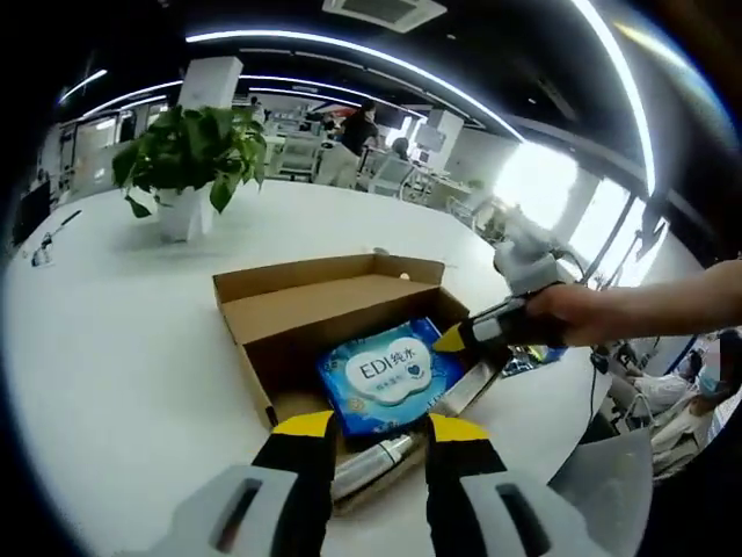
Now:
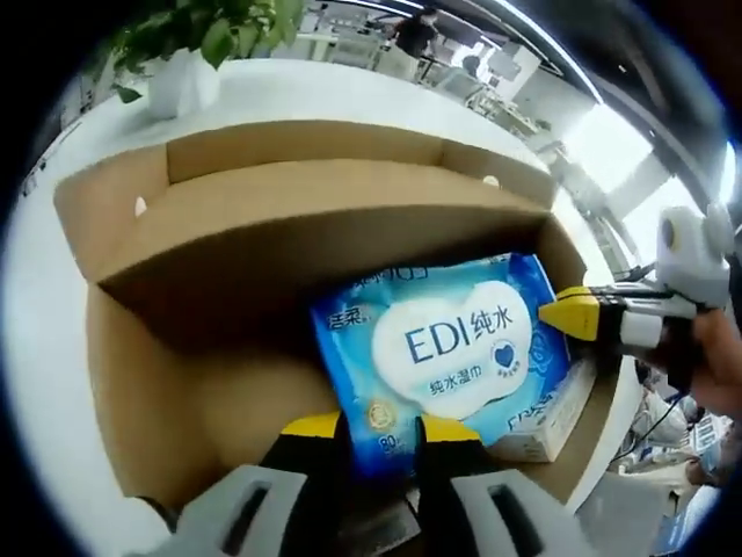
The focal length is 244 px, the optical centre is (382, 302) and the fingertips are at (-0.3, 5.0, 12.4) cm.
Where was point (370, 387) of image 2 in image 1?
[347, 392]
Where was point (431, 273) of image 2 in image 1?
[367, 340]
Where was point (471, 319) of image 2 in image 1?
[391, 356]
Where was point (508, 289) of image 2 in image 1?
[411, 339]
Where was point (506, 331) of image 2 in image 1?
[412, 359]
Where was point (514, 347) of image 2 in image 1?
[419, 365]
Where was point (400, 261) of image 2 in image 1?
[352, 335]
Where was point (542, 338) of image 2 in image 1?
[439, 359]
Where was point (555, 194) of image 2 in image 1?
[443, 272]
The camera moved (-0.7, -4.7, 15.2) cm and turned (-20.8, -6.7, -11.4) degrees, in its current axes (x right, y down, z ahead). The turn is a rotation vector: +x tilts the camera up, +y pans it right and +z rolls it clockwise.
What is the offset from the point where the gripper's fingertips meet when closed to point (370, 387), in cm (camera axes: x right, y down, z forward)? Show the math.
In image 1: (347, 392)
Lens distortion: small
Without the rotation = (347, 392) rotated by (20.8, 6.7, 11.4) degrees = (370, 294)
Parallax in y = 294 - 387 = -93 px
Pixels from centre = 294 - 302 = -8 px
Depth = (focal length * move down - pixels from centre * move ahead) / parallax = (244 * (-4.7) - (-8) * 15.2) / (-93) = (-1146.8 - (-121.6)) / (-93) = -1025.2 / (-93) = 11.0 cm
Right of the camera: about -0.6 cm
Down from the camera: about 4.1 cm
From the fingertips = (right, down, depth) - fingertips = (-0.6, 4.1, 11.0) - (-0.3, 5.0, 12.4) = (-0.3, -0.9, -1.4) cm
Between the fingers? yes
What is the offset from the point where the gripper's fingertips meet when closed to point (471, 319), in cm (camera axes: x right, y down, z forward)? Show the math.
In image 1: (391, 356)
Lens distortion: too large to triangulate
Estimated depth: about 13.4 cm
Right of the camera: about 5.1 cm
Down from the camera: about 1.0 cm
From the fingertips = (right, down, depth) - fingertips = (5.1, 1.0, 13.4) - (-0.3, 5.0, 12.4) = (5.4, -4.0, 1.0) cm
Between the fingers? no
